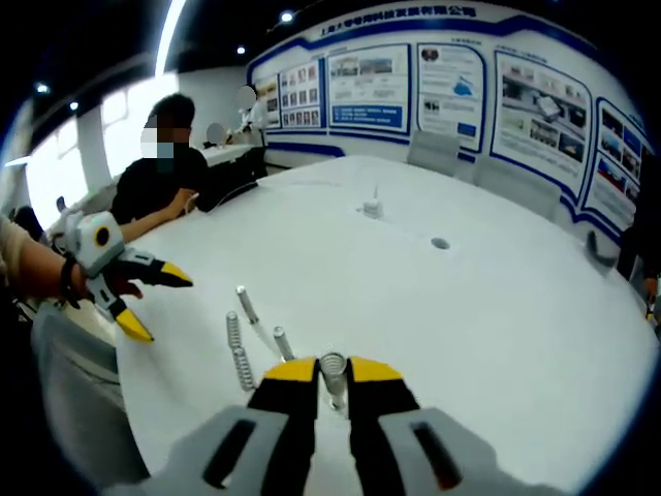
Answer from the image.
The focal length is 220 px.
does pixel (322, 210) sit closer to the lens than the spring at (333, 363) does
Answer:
No
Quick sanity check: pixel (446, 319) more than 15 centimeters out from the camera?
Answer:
Yes
